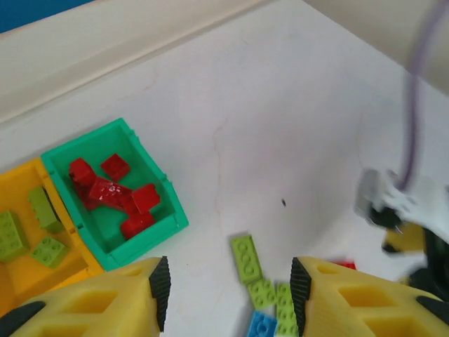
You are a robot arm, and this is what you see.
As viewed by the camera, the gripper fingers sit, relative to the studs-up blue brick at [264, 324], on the left.
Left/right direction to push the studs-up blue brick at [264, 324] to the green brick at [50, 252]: left.
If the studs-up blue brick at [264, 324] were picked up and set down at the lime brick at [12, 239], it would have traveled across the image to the left.
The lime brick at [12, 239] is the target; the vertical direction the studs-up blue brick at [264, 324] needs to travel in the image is up.
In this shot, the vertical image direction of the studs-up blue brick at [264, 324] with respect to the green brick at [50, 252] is down.
